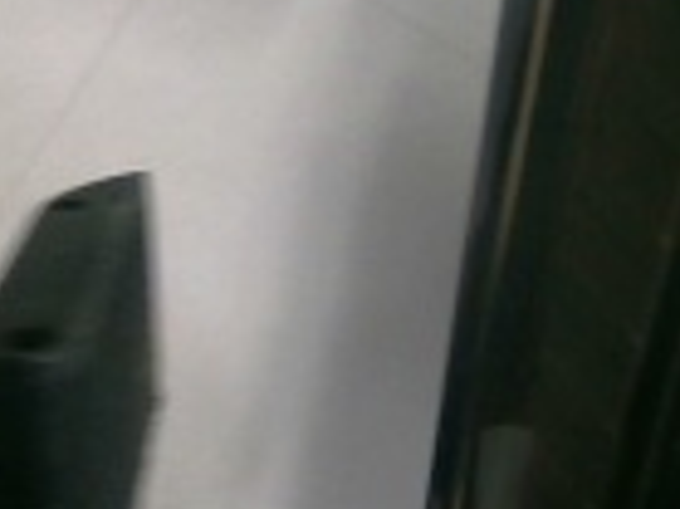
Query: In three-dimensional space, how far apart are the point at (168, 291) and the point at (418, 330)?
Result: 2.1 in
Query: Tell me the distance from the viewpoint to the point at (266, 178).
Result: 8.8 in
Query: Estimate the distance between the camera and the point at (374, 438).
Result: 7.7 in
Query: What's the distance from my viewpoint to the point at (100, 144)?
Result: 8.3 in
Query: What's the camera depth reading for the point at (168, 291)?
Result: 7.6 in
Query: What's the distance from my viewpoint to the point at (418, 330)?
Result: 8.6 in
